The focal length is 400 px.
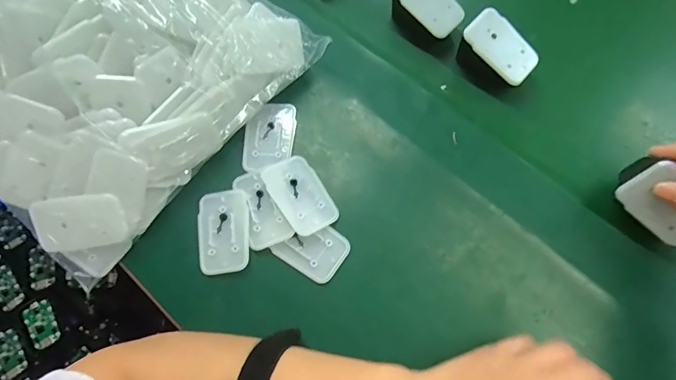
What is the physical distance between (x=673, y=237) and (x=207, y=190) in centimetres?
37.7

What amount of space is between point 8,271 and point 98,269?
0.29m

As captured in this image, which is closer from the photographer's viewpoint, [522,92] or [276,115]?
[276,115]

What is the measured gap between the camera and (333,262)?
330mm

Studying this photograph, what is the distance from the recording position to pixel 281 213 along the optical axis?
1.100 ft

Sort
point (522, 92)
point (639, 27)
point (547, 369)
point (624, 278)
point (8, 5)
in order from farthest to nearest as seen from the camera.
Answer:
point (522, 92)
point (639, 27)
point (624, 278)
point (8, 5)
point (547, 369)

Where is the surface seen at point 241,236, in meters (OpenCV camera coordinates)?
(-0.080, 0.039, 0.332)

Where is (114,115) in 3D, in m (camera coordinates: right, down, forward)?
(-0.175, -0.058, 0.315)

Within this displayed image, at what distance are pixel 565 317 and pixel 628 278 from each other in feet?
0.28

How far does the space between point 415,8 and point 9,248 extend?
22.88 inches

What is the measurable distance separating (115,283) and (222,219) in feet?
0.90

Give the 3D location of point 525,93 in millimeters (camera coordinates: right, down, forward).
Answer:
(335, -172, 719)

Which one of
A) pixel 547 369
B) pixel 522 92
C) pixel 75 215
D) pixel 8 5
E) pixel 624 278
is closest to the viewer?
pixel 547 369

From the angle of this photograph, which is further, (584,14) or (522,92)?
(522,92)

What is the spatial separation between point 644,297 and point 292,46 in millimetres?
376

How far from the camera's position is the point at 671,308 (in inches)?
14.14

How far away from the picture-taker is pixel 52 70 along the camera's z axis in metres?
0.31

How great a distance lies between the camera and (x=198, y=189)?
0.35 meters

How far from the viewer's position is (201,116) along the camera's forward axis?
0.33 metres

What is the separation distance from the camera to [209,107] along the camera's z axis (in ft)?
1.09

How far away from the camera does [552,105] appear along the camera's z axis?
2.346ft

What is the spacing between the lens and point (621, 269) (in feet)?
1.15
